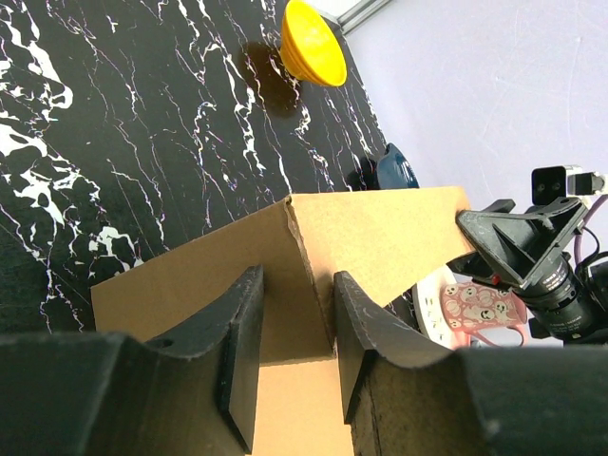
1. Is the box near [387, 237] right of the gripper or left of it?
right
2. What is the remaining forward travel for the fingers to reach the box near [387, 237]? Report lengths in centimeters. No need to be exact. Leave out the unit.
4
